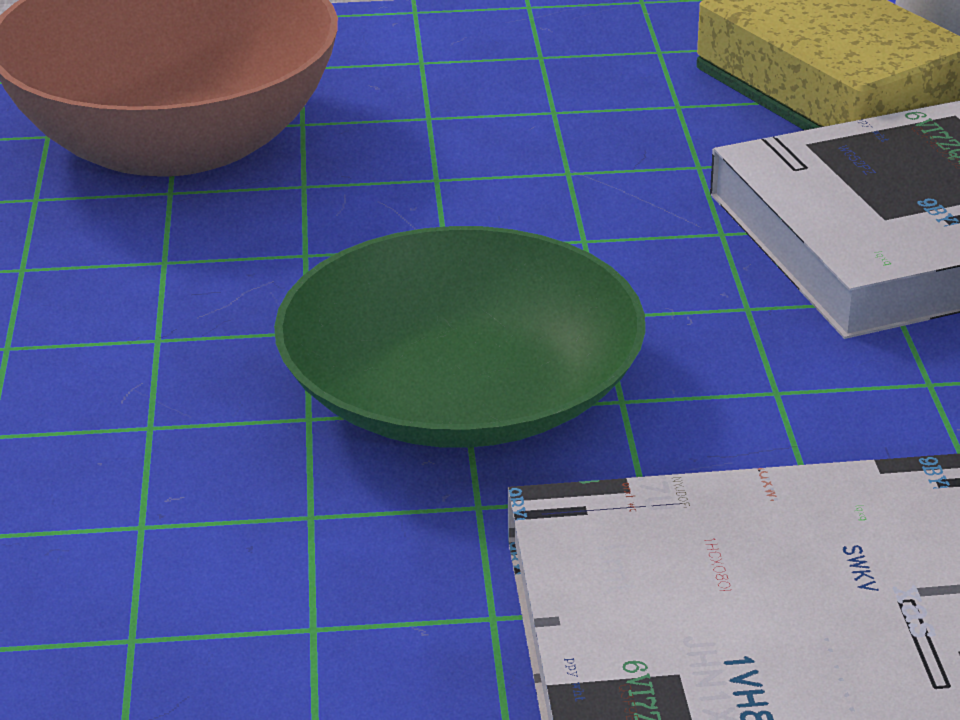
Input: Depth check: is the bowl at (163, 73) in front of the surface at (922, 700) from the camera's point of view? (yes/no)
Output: No
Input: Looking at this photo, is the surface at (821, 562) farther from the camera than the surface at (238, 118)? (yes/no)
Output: No
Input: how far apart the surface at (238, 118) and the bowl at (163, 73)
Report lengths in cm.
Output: Around 12 cm
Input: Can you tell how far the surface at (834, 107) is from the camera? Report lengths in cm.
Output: Around 90 cm
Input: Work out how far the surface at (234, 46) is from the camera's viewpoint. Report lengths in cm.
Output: Around 96 cm
